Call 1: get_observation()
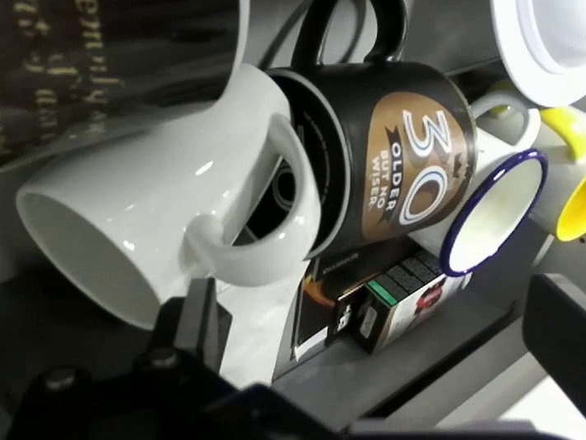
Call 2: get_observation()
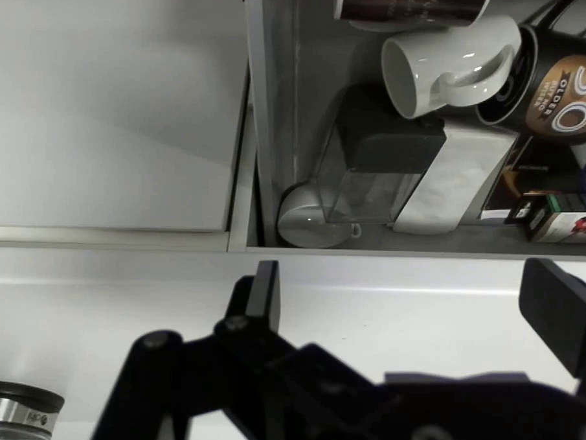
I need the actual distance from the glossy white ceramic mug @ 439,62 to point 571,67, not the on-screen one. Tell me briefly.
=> Approximately 107 mm.
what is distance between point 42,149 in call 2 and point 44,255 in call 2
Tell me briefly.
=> Best guess: 143 mm.
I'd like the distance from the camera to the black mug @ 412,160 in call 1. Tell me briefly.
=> It's about 244 mm away.
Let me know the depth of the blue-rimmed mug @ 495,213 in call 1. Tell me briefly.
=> I'd say 382 mm.
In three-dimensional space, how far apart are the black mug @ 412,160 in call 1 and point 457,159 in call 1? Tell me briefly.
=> About 33 mm apart.
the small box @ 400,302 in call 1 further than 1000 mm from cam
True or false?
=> false
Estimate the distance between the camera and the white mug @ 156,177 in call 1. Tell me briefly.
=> Maybe 182 mm.
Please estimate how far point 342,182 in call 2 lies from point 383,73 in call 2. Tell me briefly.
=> approx 117 mm
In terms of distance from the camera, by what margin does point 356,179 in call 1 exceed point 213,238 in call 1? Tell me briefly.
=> Point 356,179 in call 1 is 38 mm farther back.
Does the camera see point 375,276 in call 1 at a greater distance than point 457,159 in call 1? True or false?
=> true
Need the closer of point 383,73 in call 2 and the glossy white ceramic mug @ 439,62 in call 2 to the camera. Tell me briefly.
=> The glossy white ceramic mug @ 439,62 in call 2 is closer.
